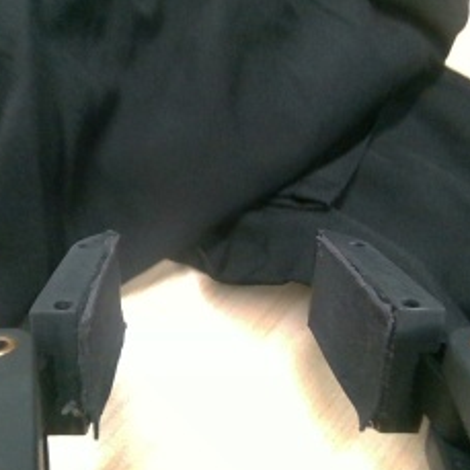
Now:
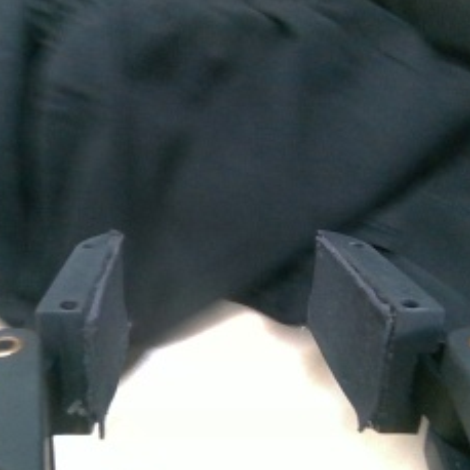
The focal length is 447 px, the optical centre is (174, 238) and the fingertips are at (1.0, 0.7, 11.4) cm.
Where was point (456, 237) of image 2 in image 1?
[393, 191]
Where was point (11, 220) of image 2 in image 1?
out of view
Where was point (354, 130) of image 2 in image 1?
[290, 86]
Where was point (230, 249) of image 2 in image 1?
[169, 212]
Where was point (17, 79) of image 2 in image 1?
out of view
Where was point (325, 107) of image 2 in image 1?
[258, 63]
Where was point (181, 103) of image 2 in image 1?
[104, 58]
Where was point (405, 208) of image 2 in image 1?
[342, 161]
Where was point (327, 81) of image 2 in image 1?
[260, 35]
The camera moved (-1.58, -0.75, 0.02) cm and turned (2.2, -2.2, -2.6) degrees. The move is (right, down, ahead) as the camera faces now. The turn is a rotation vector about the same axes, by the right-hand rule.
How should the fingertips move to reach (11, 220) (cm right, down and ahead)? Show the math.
In image 1: out of view, so can't triangulate
Estimated depth ~ 13.4 cm
Right of the camera = (x - centre x) * depth / focal length = (11 - 174) * 13.4 / 447 = -4.9 cm
Down from the camera = (y - centre y) * depth / focal length = (220 - 238) * 13.4 / 447 = -0.5 cm
Offset = (right, down, depth) - fingertips = (-4.9, -0.5, 13.4) - (1.0, 0.7, 11.4) = (-5.9, -1.2, 2.0) cm
Is that point where the fingertips would close? no
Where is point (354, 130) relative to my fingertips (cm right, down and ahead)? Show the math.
In image 1: (290, 86)
Lens distortion: small
Corrected for the turn = (290, 86) rotated by (-2.2, 2.2, 2.6) degrees = (313, 109)
Parallax in x = 313 - 354 = -41 px
Pixels from centre = 313 - 174 = 139 px
Depth = (focal length * move right - pixels from centre * move ahead) / parallax = (447 * (-1.58) - 139 * 0.02) / (-41) = (-706.26 - 2.78) / (-41) = -709.04 / (-41) = 17.3 cm
Right of the camera = (x - centre x) * depth / focal length = (354 - 174) * 17.3 / 447 = 7.0 cm
Down from the camera = (y - centre y) * depth / focal length = (130 - 238) * 17.3 / 447 = -4.2 cm
Offset = (right, down, depth) - fingertips = (7.0, -4.2, 17.3) - (1.0, 0.7, 11.4) = (6.0, -4.9, 5.9) cm
Is that point where the fingertips would close? no
